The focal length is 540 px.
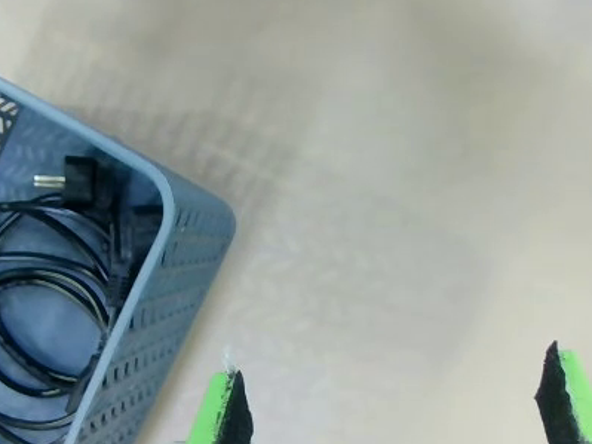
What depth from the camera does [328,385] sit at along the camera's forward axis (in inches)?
13.27

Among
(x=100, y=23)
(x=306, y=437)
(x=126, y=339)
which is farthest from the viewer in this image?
(x=100, y=23)

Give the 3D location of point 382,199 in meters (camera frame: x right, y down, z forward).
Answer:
(0.054, -0.014, 0.333)

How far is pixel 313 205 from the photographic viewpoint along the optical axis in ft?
1.12

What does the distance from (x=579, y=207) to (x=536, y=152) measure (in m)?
0.04

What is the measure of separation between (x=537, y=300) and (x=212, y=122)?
0.24 m

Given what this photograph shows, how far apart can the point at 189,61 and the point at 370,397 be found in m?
0.26

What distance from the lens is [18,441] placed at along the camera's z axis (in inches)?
14.06

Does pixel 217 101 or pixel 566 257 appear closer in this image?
pixel 566 257

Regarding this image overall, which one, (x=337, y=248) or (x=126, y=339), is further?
(x=337, y=248)

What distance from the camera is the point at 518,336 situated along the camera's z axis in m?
0.32

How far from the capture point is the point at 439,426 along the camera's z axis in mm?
323

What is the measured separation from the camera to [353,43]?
1.108 feet

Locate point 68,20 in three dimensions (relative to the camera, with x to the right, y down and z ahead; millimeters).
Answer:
(-178, -161, 379)

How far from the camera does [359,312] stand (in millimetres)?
335

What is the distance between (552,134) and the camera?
1.029ft

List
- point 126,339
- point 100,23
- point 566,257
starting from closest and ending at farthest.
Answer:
point 126,339, point 566,257, point 100,23

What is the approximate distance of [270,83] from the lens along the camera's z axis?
1.142 ft

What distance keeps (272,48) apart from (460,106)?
0.13m

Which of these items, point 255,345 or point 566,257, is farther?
point 255,345

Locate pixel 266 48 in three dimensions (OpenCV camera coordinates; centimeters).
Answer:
(-1.9, -11.7, 34.9)

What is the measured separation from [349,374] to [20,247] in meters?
0.26

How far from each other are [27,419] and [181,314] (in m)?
0.19
